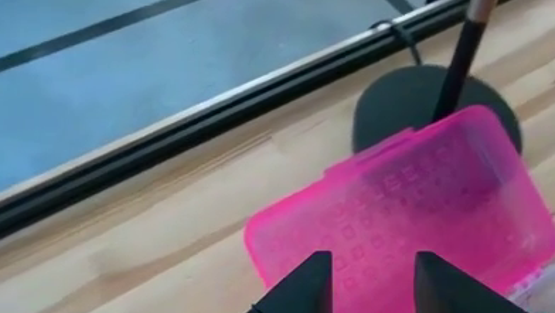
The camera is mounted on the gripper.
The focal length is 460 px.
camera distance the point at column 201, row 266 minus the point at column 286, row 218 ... 5.1 centimetres
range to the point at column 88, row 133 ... 162.1 centimetres
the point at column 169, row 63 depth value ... 178.4 centimetres
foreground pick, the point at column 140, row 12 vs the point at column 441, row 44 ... the point at column 441, row 44
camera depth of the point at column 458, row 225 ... 34.9 centimetres
